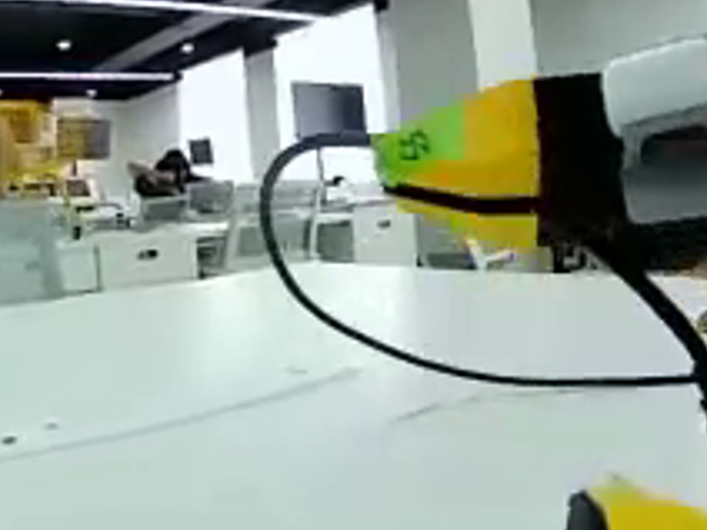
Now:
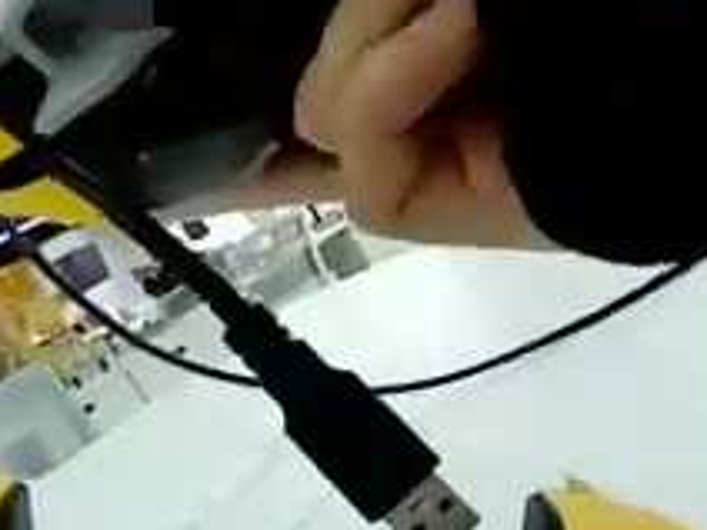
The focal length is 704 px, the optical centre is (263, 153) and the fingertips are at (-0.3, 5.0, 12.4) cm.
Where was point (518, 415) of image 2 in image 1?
[556, 430]
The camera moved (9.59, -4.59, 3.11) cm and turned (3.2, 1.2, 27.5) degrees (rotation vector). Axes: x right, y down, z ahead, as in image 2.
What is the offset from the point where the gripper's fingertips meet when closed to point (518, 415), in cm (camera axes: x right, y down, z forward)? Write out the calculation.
In image 1: (556, 430)
Lens distortion: too large to triangulate
Depth ≈ 31.0 cm
Right of the camera ≈ 12.4 cm
Down from the camera ≈ 12.7 cm
From the fingertips = (right, down, depth) - fingertips = (12.4, 12.7, 31.0) - (-0.3, 5.0, 12.4) = (12.7, 7.7, 18.6) cm
Between the fingers? no
